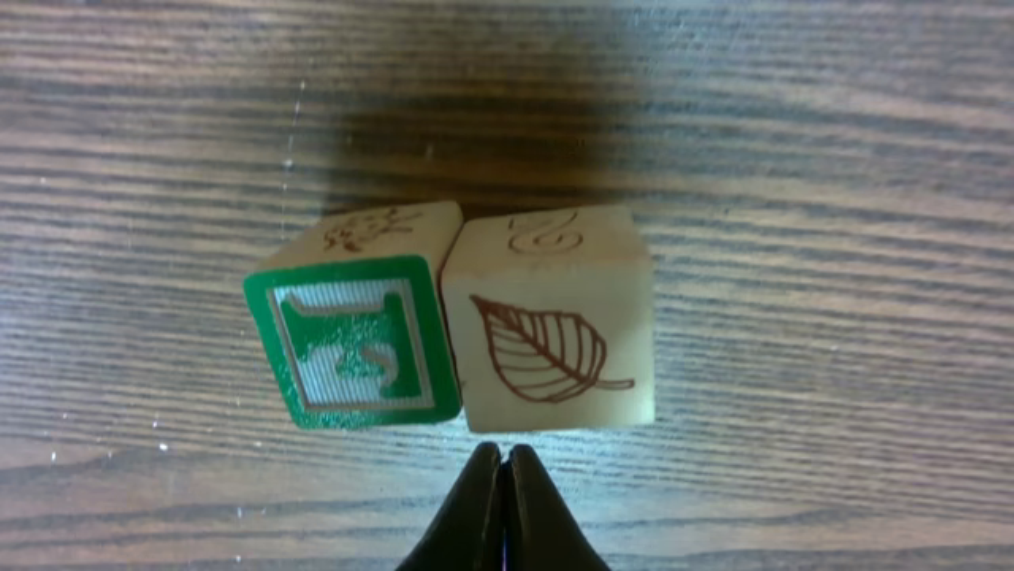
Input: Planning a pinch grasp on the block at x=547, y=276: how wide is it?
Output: Probably around 30 mm.
